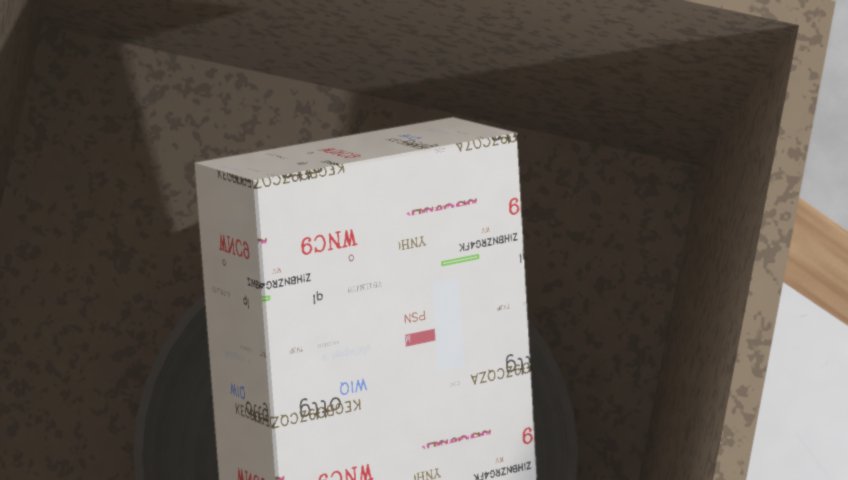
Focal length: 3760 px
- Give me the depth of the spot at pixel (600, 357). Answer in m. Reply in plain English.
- It's about 1.33 m away.
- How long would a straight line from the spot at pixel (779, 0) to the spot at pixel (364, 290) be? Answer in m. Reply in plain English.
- Straight line: 0.16 m.
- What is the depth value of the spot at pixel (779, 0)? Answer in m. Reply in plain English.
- The spot at pixel (779, 0) sits about 1.14 m away.
